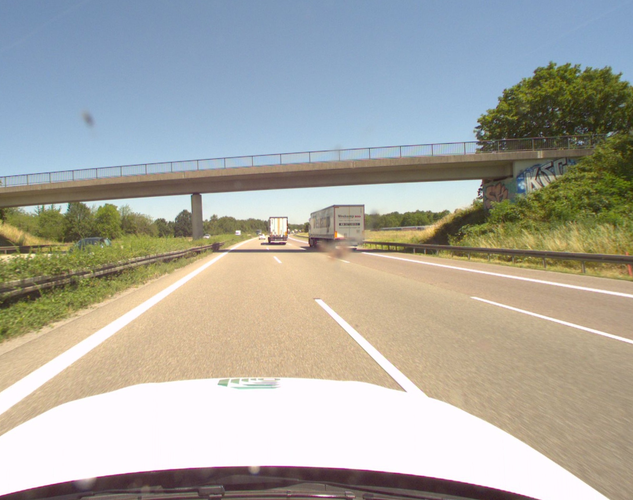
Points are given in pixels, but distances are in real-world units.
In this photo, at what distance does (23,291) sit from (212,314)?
3.99m

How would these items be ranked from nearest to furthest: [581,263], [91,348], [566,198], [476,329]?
1. [91,348]
2. [476,329]
3. [581,263]
4. [566,198]

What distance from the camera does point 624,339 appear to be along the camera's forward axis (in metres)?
6.45

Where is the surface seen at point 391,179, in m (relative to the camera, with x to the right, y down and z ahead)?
(5.95, -5.96, 34.10)

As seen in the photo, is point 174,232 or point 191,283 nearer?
point 191,283

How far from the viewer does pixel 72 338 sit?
5216 mm

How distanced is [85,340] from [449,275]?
508 inches

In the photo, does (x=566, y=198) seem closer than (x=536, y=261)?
No

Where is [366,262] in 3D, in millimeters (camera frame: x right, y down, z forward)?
(2340, 626, 21012)

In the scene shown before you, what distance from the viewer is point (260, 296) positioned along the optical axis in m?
9.37

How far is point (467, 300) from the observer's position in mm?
9518

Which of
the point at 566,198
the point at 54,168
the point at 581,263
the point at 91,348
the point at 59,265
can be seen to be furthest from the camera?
the point at 54,168

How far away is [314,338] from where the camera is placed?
576 cm

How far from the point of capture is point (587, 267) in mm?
19516

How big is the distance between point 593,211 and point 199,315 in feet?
88.1

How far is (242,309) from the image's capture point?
768 centimetres

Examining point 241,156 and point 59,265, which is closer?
point 59,265

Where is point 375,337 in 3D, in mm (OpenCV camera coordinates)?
(784, 1251, 5988)

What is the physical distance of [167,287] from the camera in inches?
424

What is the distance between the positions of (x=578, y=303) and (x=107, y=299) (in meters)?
10.5

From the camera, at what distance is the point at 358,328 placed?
6.45 meters

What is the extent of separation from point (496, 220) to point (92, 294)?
2801 cm

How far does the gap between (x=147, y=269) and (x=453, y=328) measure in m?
11.0
